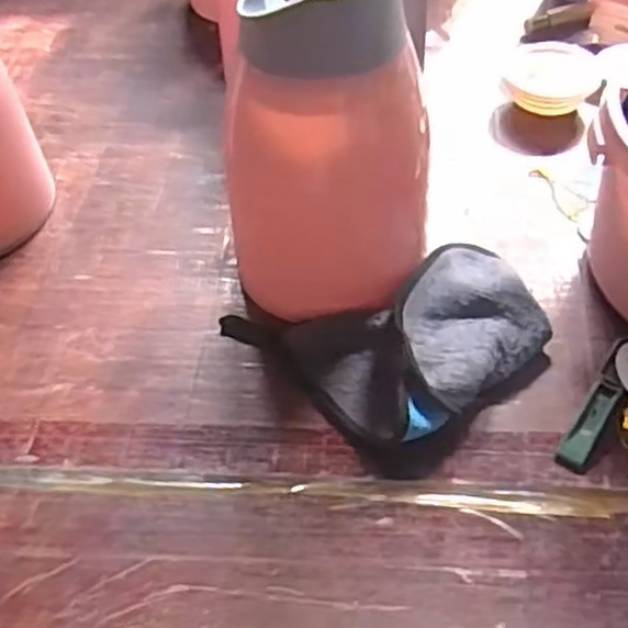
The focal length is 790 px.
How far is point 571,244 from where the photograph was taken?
1.913ft

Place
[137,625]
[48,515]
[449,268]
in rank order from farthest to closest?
[449,268], [48,515], [137,625]

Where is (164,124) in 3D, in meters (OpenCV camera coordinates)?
(-0.137, -0.173, 0.714)

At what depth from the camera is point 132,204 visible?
0.642 meters

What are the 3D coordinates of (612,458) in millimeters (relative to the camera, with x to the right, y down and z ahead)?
(173, 84, 469)

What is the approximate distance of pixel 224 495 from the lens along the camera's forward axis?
461 millimetres

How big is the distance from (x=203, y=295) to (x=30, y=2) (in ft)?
1.699

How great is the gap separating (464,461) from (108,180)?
381 millimetres

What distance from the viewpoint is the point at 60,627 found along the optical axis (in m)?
0.418

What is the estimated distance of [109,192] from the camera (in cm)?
65.4

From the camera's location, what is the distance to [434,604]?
1.378 feet

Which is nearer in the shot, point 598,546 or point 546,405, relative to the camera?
point 598,546

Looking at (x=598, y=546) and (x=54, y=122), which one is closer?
(x=598, y=546)

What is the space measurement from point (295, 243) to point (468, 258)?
0.123m

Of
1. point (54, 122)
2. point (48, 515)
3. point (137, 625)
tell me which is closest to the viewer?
point (137, 625)

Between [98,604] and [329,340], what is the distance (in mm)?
213

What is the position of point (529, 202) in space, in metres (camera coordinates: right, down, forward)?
(0.167, -0.087, 0.616)

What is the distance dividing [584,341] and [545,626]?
0.187 metres

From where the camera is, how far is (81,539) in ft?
1.475

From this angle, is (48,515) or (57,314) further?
(57,314)

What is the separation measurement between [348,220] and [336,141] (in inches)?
2.07

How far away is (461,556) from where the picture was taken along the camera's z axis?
43.7 centimetres

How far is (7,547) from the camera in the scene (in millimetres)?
447
